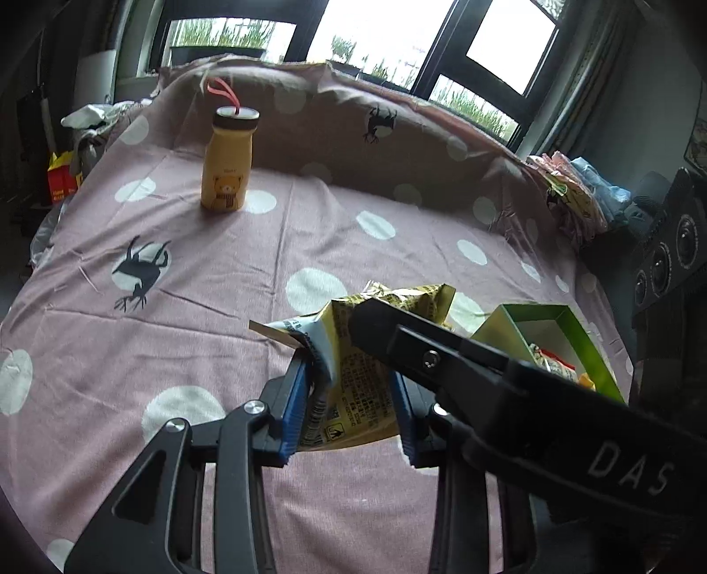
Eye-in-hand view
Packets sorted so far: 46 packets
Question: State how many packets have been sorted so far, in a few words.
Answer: 46 packets

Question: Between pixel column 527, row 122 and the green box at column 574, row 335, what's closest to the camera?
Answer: The green box at column 574, row 335.

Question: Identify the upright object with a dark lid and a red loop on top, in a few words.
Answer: A yellow bottle

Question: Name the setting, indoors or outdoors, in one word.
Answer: Indoors

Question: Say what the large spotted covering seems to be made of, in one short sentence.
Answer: It seems to be made of fabric.

